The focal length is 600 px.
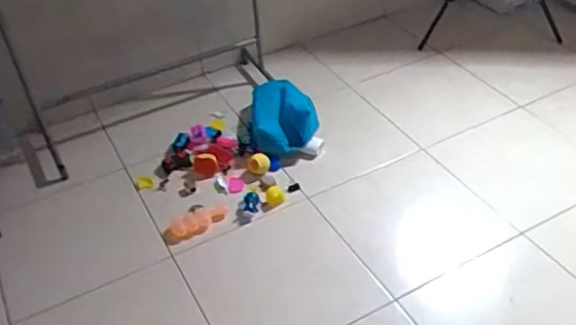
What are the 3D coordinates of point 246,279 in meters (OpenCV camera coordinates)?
(-0.106, 0.297, 1.516)

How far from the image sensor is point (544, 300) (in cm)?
144.4

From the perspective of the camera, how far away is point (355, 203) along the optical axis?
71.74 inches

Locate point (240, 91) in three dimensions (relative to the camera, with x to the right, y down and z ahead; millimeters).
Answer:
(-182, -272, 2264)

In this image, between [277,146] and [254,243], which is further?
[277,146]

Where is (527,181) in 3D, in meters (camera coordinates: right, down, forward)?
(0.752, 0.060, 1.873)

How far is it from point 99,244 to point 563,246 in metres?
1.265

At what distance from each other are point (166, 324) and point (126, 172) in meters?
0.627

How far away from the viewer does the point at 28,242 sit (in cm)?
171.1

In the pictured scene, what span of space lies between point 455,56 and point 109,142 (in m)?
1.363

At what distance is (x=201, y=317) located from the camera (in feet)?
4.715

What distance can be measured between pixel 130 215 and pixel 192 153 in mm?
283

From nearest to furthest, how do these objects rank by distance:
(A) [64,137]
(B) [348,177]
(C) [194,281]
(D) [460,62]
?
1. (C) [194,281]
2. (B) [348,177]
3. (A) [64,137]
4. (D) [460,62]

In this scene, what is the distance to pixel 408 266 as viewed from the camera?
188.6 cm

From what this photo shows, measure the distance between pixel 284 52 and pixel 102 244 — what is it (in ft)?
3.682

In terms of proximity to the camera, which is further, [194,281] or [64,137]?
[64,137]

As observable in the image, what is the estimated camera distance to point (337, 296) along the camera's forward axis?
1.460 m

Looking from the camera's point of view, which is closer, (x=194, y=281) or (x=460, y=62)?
(x=194, y=281)

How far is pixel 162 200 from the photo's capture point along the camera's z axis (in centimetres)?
178.5

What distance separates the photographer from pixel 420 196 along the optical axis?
1876 mm

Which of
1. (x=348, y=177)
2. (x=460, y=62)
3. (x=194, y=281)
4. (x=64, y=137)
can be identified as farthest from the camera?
(x=460, y=62)

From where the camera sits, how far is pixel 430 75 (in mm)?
2241

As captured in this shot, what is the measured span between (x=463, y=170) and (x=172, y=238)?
92.6cm
